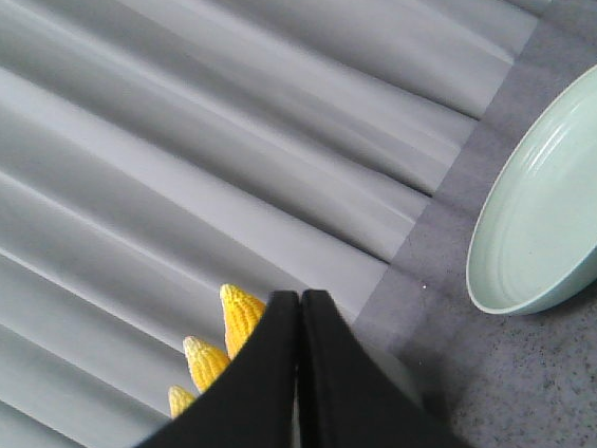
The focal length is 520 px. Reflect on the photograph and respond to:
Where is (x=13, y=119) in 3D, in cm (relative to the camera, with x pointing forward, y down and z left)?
(82.8, -16.5, 44.9)

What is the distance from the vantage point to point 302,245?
826 mm

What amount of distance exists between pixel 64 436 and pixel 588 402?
3.294ft

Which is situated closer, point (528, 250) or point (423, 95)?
point (528, 250)

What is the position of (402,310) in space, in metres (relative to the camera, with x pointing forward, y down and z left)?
(0.638, 0.104, -0.125)

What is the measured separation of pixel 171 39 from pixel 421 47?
363 millimetres

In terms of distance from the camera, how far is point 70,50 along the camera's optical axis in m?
0.790

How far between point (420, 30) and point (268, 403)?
2.424ft

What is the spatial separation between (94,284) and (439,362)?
634 mm

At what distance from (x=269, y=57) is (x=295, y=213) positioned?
0.789 feet

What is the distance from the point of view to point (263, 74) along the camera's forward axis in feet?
2.546

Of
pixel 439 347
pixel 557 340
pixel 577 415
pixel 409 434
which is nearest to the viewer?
pixel 409 434

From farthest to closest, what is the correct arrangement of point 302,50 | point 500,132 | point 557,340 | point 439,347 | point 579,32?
point 302,50
point 500,132
point 579,32
point 439,347
point 557,340

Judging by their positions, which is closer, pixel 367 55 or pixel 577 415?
pixel 577 415

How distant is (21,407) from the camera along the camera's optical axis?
3.233ft

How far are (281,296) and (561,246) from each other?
298 millimetres

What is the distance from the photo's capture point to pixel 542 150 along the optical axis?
0.430 metres

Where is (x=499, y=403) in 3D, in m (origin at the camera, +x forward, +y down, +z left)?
(0.345, 0.115, -0.129)

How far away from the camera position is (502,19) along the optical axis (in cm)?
70.3

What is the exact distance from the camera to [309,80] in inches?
29.90

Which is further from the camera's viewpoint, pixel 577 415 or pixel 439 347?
pixel 439 347

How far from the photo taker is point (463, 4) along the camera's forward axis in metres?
0.700

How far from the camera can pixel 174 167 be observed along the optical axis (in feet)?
2.651
